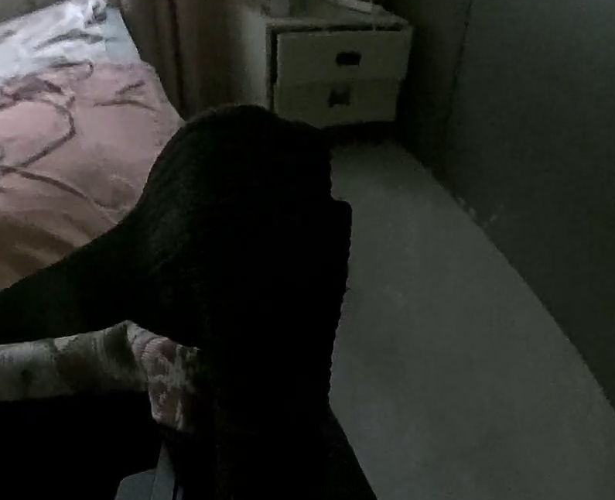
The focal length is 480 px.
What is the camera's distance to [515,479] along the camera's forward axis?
79.2 centimetres

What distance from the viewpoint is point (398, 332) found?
1.02m

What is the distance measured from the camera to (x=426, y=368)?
37.80 inches

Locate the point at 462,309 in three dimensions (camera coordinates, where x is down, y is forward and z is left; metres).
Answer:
(0.127, 1.094, -0.363)

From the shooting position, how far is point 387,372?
3.092 feet

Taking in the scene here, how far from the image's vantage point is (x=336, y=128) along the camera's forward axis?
1.48m

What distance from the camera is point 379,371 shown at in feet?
3.08

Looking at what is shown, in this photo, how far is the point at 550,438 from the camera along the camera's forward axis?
2.829ft

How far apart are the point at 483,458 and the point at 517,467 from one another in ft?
0.26

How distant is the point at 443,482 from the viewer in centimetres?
77.8

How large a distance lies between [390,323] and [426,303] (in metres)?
0.12

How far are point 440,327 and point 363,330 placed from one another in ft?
0.59

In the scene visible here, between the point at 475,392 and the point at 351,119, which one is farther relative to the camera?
the point at 351,119

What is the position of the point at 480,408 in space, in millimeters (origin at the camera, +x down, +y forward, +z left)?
(297, 901, -353)

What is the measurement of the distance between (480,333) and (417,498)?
426mm

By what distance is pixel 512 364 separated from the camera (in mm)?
990

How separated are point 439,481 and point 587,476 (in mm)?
349

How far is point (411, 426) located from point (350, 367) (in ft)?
0.55

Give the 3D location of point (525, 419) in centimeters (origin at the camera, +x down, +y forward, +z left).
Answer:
(32.0, 89.2, -45.9)
